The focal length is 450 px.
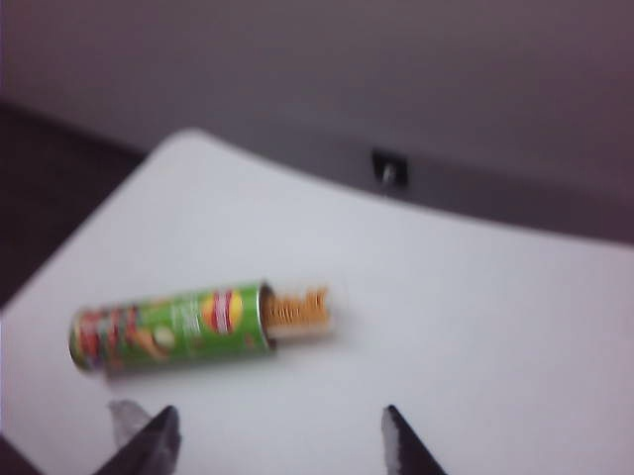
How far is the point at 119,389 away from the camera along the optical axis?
498mm

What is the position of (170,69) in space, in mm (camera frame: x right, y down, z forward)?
(-395, -434, 1179)

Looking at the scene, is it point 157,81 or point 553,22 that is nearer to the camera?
point 553,22

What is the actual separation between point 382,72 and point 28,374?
2.350 feet

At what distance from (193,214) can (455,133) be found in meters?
0.509

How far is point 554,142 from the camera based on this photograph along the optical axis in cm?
76.2

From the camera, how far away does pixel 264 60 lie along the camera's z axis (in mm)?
969

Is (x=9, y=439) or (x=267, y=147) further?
(x=267, y=147)

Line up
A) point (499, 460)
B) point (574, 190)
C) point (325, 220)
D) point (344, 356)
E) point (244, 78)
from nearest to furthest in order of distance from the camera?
point (499, 460) → point (344, 356) → point (325, 220) → point (574, 190) → point (244, 78)

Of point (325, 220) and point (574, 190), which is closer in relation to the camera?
point (325, 220)

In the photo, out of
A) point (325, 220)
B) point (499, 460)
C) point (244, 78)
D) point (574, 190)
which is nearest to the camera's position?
point (499, 460)

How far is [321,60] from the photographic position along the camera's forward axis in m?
0.885

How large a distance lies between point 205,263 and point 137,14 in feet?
2.593

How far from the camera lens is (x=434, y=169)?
3.164ft

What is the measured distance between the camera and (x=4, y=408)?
1.691 ft

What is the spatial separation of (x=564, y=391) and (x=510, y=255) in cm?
15.3

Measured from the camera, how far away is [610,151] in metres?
0.722

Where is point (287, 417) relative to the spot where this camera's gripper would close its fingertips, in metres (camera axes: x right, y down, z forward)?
(-0.025, 0.140, 0.346)

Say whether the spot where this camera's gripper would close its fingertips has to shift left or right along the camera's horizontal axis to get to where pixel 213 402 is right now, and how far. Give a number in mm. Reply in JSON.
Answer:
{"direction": "left", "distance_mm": 104}

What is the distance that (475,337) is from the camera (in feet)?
1.492

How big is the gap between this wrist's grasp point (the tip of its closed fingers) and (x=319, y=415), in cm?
36.7

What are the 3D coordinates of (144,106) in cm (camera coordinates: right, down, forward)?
(-55.6, -40.4, 140.8)

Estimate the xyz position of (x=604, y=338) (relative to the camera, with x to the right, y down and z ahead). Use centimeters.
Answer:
(26.6, 9.7, 42.7)

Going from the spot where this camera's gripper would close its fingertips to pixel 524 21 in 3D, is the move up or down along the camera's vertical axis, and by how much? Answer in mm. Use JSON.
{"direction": "up", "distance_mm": 337}

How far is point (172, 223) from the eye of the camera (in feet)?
2.134

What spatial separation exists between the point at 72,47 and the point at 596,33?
1.384 meters

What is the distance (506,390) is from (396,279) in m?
0.160
